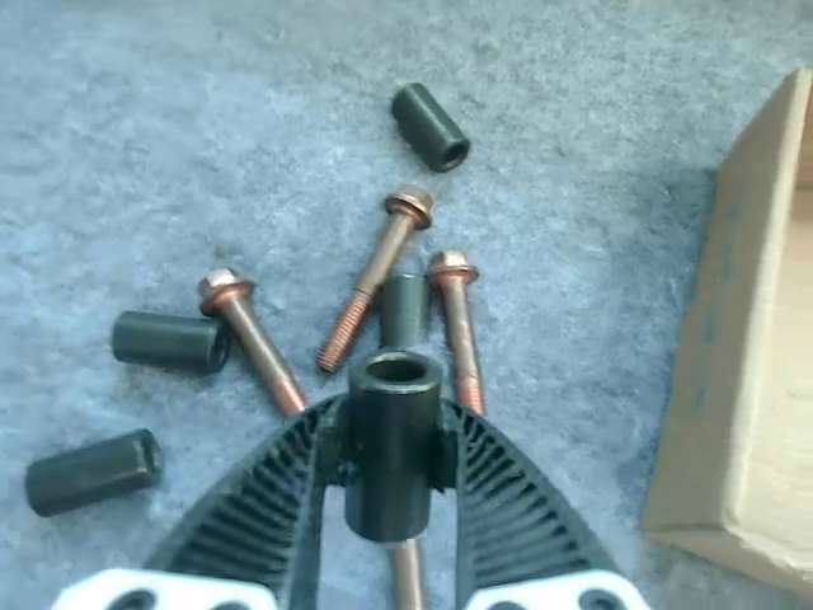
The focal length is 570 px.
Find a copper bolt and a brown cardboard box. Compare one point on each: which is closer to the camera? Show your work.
Copper bolt: at (224, 291), depth ≈ 19.6 cm
Brown cardboard box: at (729, 501), depth ≈ 13.4 cm
Depths: 13.4 < 19.6
Closer to the camera: brown cardboard box
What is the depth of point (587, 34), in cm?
26.7
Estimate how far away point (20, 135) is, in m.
0.237
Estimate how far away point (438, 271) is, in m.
0.199
